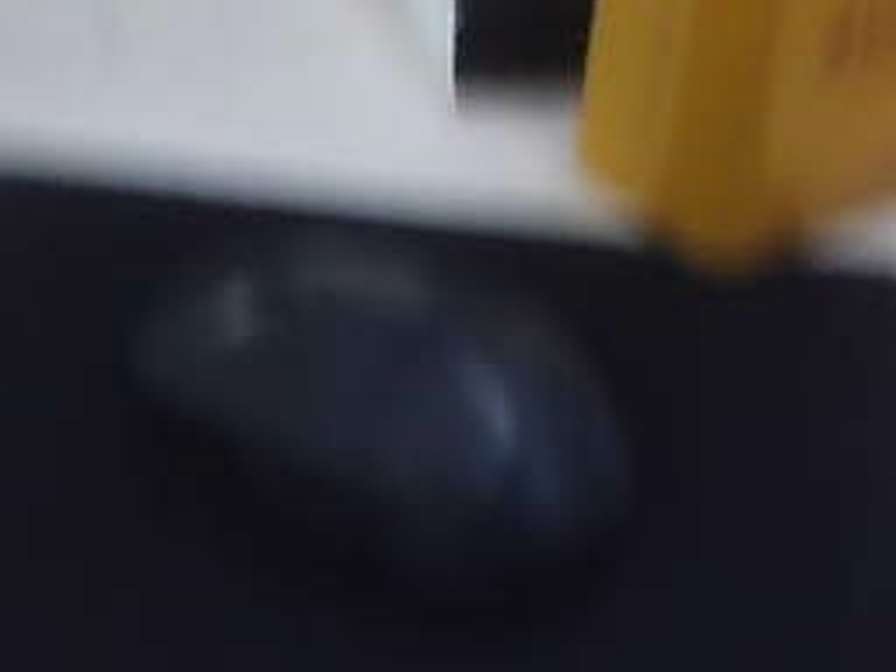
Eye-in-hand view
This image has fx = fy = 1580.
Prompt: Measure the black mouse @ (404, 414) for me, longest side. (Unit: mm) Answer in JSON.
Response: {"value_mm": 93}

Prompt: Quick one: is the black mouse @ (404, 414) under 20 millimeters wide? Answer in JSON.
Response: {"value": false}

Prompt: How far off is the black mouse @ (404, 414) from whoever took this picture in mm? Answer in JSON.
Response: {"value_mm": 269}

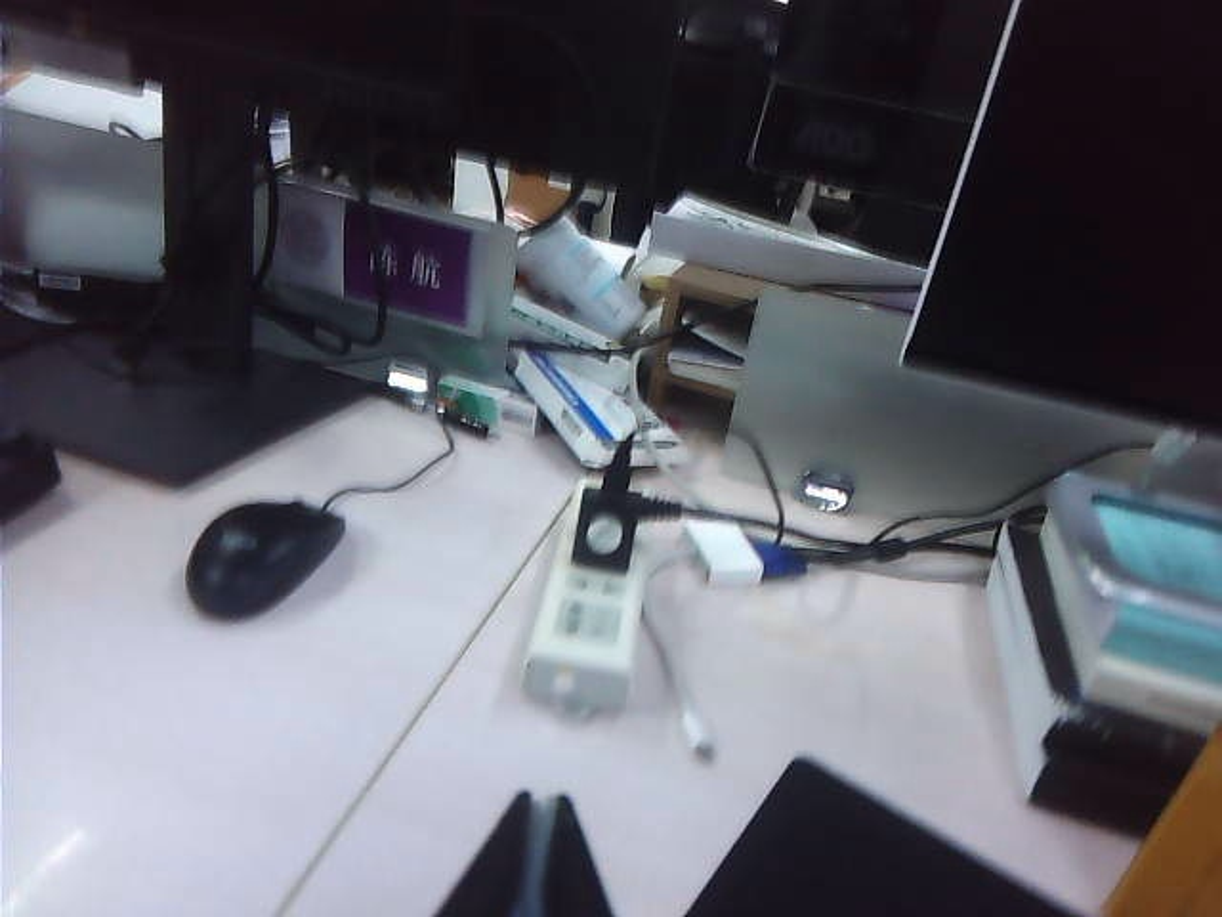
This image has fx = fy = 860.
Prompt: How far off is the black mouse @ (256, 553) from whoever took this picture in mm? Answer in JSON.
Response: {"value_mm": 492}

